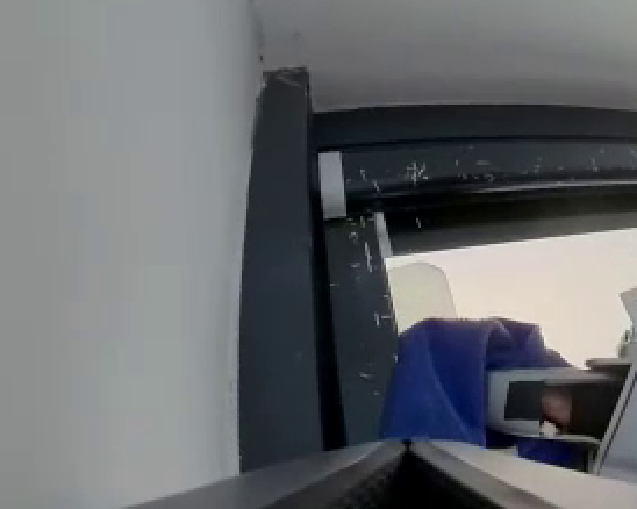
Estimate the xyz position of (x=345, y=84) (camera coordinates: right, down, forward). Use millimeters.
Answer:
(20, -157, 309)

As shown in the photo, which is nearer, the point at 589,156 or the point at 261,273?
the point at 261,273

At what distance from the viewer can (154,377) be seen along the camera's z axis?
97 mm

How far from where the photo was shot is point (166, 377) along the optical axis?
10.3 centimetres

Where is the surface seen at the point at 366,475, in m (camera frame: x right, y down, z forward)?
(0.010, 0.059, 0.083)

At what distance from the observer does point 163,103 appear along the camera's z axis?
119 mm

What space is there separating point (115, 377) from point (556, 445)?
17.6 centimetres

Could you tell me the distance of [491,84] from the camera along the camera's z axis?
0.30m

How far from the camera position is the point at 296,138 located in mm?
239

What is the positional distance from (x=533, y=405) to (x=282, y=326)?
0.12 m

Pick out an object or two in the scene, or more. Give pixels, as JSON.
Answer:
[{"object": "cloth", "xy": [440, 382]}]

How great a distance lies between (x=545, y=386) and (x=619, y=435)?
42 mm

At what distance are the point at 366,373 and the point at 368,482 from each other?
9.3 cm

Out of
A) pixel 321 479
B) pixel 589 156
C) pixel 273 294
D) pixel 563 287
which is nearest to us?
pixel 321 479

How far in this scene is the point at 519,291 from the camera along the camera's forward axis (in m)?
0.28

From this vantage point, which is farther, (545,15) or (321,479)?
(545,15)

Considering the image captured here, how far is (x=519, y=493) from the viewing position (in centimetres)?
5.8

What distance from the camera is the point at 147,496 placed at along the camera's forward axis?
7.8 centimetres
